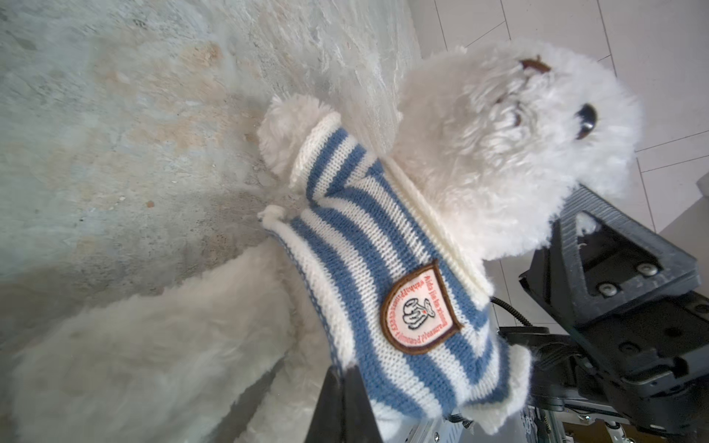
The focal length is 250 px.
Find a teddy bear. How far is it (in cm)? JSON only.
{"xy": [363, 288], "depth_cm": 9.9}
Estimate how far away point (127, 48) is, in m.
0.15
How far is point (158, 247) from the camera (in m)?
0.14
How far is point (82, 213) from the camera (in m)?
0.12
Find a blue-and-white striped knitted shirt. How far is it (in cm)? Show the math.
Position in the image: (358, 240)
Opposite edges: (329, 339), (449, 242)
Apparent size = sqrt((449 - 329)^2 + (339 - 242)^2) = 154 px
Actual size ≈ 6.4 cm
Depth = focal length * actual size / apparent size = 250 * 6.4 / 154 = 10.4 cm
